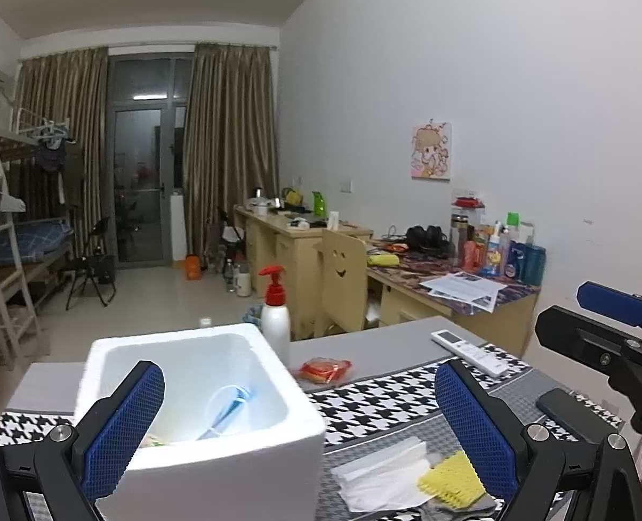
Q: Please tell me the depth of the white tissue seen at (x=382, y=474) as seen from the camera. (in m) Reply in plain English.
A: The range from the camera to the white tissue seen at (x=382, y=474) is 0.28 m.
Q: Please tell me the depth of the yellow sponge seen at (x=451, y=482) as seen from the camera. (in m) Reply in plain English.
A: The range from the camera to the yellow sponge seen at (x=451, y=482) is 0.26 m.
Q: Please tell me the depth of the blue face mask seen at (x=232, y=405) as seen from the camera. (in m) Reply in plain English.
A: The range from the camera to the blue face mask seen at (x=232, y=405) is 0.28 m.
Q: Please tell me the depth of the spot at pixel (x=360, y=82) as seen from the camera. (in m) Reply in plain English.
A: The range from the camera to the spot at pixel (x=360, y=82) is 2.11 m.
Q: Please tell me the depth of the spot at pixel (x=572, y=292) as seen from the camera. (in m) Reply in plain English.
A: The range from the camera to the spot at pixel (x=572, y=292) is 0.96 m.
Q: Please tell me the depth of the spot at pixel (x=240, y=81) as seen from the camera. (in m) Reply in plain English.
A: The range from the camera to the spot at pixel (x=240, y=81) is 3.41 m.
